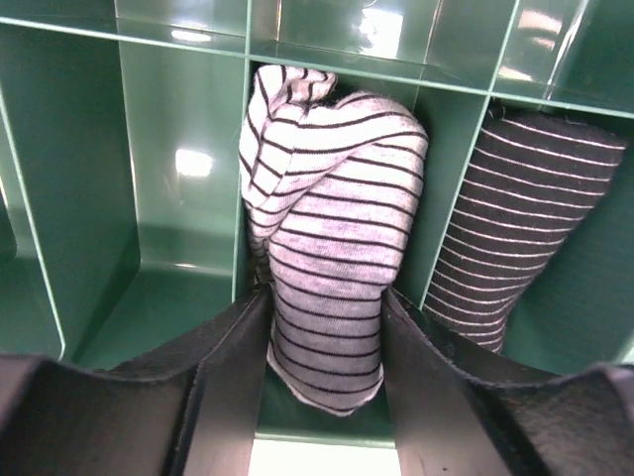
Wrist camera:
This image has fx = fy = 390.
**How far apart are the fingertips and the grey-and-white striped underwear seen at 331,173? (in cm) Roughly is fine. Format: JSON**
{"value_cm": 6}

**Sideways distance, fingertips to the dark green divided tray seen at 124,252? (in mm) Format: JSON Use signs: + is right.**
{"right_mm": -88}

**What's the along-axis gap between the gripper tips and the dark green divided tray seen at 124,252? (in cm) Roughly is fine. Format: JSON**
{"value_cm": 3}

